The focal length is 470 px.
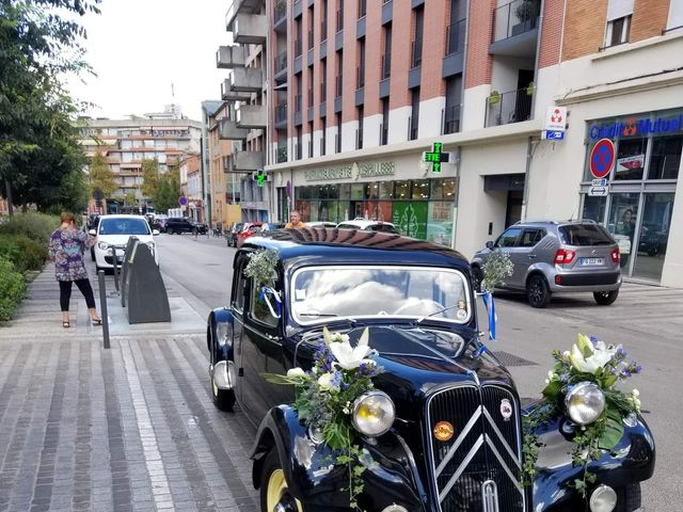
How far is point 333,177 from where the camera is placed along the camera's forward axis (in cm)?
2848

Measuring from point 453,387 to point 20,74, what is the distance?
8.57 meters

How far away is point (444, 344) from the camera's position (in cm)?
293

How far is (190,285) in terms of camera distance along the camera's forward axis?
12891mm

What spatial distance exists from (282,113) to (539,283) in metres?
29.4

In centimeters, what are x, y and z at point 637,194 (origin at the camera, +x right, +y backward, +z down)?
(812, -1292, -168)

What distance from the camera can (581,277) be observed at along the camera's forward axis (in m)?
9.66

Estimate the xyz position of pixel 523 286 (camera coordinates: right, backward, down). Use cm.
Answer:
(407, -1055, 68)

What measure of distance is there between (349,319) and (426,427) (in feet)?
3.48

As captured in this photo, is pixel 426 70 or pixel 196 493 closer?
pixel 196 493

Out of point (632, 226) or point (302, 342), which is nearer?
point (302, 342)

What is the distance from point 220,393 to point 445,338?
8.46ft

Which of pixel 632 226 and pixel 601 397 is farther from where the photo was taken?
pixel 632 226

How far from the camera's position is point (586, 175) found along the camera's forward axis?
14047mm

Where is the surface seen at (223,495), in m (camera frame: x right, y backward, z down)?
(-0.83, -3.31, 1.68)

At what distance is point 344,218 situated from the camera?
92.1 ft

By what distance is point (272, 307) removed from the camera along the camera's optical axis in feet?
10.9

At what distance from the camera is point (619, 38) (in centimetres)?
1305

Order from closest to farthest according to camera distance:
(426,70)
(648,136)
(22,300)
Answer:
(22,300) → (648,136) → (426,70)

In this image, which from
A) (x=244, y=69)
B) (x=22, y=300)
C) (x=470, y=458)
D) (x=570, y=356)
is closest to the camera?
(x=470, y=458)

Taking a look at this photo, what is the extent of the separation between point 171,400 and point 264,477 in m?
2.57

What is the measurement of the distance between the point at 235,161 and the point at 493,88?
2717 cm

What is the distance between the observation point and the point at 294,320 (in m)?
3.16
